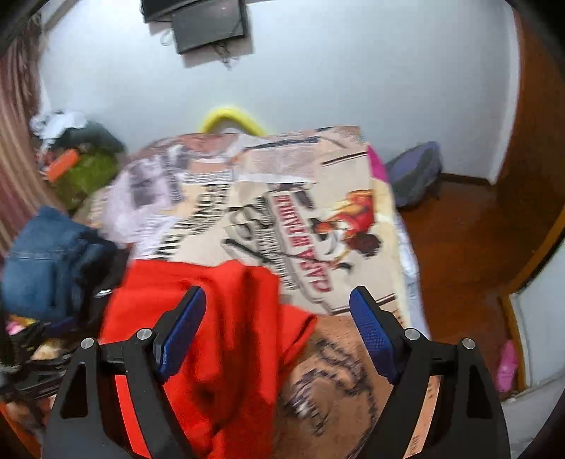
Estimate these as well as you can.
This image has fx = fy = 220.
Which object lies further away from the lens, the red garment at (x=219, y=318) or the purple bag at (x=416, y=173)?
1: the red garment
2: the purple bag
2
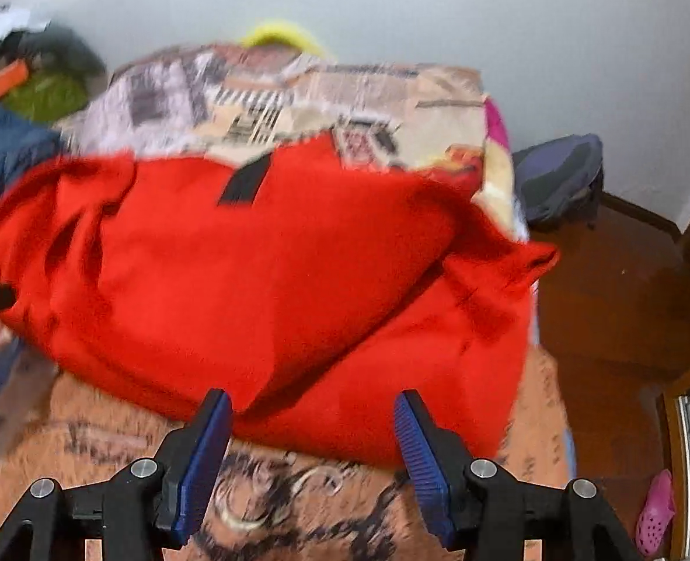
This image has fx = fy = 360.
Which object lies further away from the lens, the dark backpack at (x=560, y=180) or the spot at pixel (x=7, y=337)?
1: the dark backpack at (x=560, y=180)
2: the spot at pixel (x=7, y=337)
1
